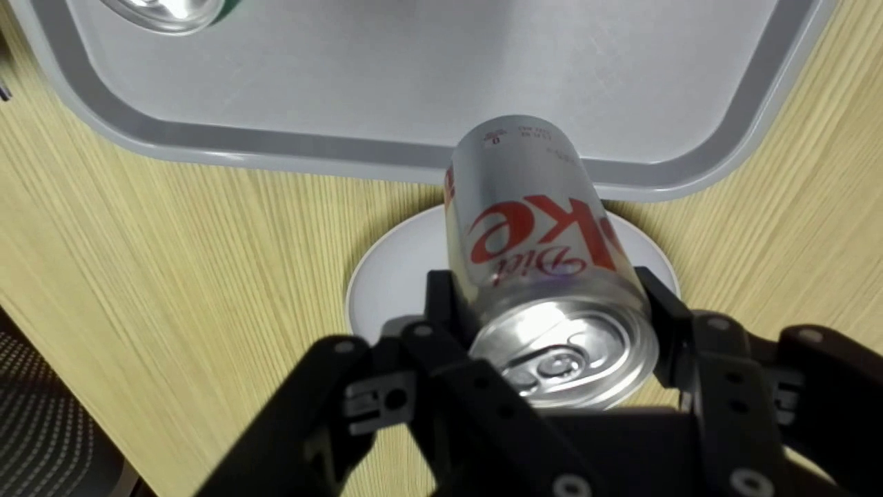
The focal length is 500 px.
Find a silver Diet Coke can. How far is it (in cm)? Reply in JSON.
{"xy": [553, 304], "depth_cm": 12.5}
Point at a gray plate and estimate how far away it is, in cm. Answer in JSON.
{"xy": [326, 87], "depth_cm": 30.0}
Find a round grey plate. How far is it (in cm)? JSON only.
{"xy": [409, 252], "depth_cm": 38.0}
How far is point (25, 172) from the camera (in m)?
0.355
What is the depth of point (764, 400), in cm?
8.6
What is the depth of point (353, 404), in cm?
10.8
